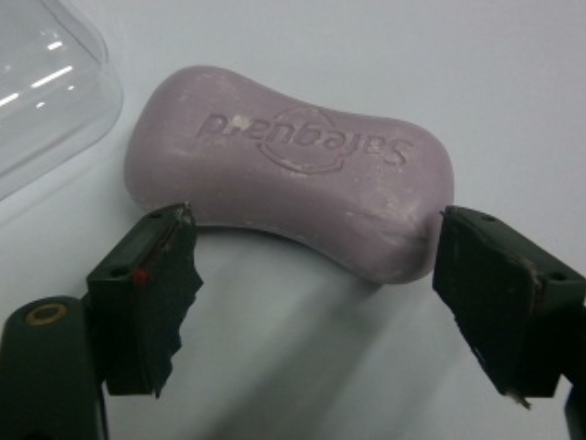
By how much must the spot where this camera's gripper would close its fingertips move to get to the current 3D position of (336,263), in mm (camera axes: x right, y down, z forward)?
(8, 6, 16)

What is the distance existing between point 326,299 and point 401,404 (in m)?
0.037

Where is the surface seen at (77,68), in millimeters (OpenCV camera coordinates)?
(-79, -55, 142)

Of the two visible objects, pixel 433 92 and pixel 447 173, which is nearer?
pixel 447 173

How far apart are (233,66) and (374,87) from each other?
0.056 m

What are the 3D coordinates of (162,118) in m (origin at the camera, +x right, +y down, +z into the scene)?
(-0.035, -0.027, 0.106)

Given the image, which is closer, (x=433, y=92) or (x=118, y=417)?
(x=118, y=417)

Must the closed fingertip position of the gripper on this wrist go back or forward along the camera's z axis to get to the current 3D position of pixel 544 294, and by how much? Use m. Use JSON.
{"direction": "back", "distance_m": 0.048}

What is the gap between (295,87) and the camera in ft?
0.506

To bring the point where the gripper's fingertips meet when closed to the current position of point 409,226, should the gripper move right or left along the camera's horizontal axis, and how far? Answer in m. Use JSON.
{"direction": "right", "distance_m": 0.025}

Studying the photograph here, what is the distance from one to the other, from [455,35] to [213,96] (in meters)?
0.127

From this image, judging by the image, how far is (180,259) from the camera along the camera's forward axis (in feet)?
0.272

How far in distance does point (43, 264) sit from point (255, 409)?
75 mm

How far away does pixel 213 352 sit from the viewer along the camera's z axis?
4.47 inches

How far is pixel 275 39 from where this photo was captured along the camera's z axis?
16.2 centimetres

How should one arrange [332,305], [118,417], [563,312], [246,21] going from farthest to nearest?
[246,21], [332,305], [118,417], [563,312]

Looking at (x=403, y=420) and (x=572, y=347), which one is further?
(x=403, y=420)

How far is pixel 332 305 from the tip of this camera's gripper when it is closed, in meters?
0.023

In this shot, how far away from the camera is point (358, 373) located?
118 mm

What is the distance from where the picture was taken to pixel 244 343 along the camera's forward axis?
0.116m

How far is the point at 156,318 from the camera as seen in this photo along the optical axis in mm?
71

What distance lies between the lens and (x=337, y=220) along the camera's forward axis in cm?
10.6

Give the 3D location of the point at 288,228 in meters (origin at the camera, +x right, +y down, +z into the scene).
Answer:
(-0.001, 0.002, 0.112)

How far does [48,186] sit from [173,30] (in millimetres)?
78

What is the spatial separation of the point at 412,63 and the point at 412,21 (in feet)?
0.082

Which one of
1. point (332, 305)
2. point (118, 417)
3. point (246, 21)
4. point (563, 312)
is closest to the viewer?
point (563, 312)

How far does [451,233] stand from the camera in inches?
3.49
